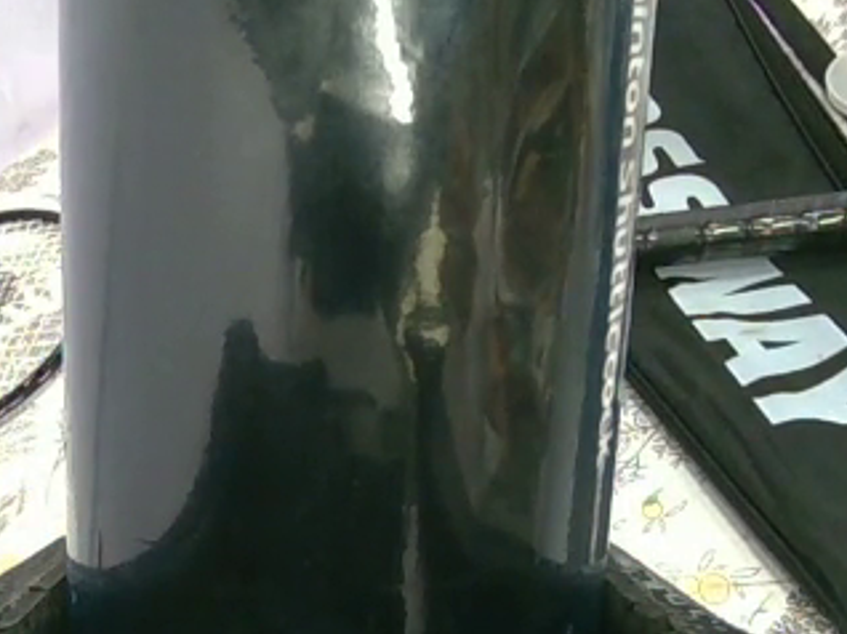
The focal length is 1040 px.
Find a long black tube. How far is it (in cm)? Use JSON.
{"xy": [358, 1], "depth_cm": 8.6}
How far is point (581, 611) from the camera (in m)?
0.113
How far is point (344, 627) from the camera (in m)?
0.098
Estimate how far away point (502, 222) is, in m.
0.093
